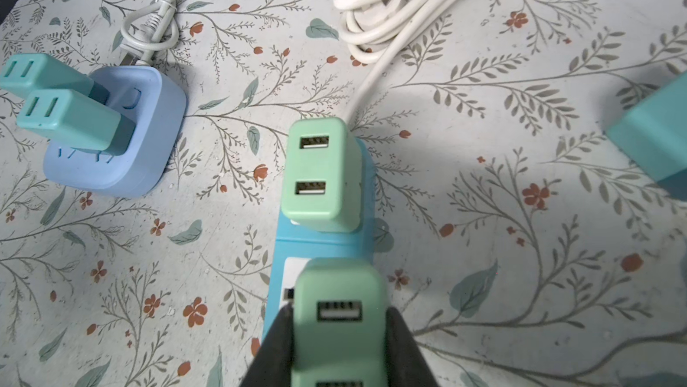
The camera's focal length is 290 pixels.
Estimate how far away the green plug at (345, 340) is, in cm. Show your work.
Physical size ≈ 2.4 cm
Endpoints: (293, 340), (384, 340)
Size in the image = 384 - 293 = 91 px
Depth = focal length · physical size / size in the image = 290 · 2.4 / 91 = 7.6 cm
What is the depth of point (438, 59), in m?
0.205
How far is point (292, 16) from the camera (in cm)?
25.4
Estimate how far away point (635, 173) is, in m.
0.153
